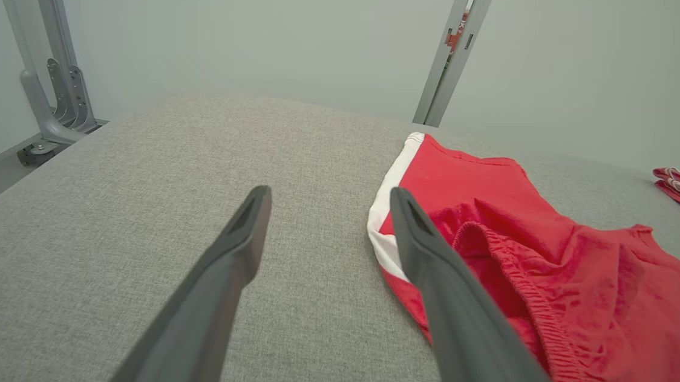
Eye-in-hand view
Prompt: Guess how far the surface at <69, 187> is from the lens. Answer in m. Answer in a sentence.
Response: Relative to the camera, the surface at <69, 187> sits at a depth of 0.248 m.

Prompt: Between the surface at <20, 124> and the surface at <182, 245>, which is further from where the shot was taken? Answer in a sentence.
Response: Between the surface at <182, 245> and the surface at <20, 124>, the greater distance from the camera belongs to the surface at <20, 124>.

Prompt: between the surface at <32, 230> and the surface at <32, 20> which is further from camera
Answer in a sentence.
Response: When the surface at <32, 230> and the surface at <32, 20> are compared by camera distance, the farther is the surface at <32, 20>.

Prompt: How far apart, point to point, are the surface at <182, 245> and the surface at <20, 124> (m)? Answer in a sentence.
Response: A straight line from the surface at <182, 245> to the surface at <20, 124> would be 0.848 m long.

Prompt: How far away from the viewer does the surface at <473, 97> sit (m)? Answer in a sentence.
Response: The estimated depth of the surface at <473, 97> from the camera is 0.785 m.

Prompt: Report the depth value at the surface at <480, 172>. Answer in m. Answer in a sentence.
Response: As far as I can tell, the surface at <480, 172> is 0.371 m from the camera.

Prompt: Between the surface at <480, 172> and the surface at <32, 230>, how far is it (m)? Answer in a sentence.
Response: distance from the surface at <32, 230> to the surface at <480, 172> is roughly 0.446 m

